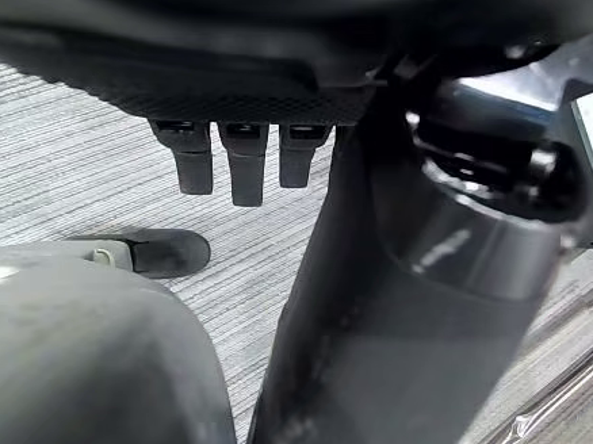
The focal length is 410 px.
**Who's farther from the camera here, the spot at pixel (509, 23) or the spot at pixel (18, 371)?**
The spot at pixel (18, 371) lies farther out.

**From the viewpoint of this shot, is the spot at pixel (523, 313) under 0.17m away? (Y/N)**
Y

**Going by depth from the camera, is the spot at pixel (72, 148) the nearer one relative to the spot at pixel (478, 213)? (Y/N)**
N

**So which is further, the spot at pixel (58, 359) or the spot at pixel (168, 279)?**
The spot at pixel (168, 279) is the more distant one.

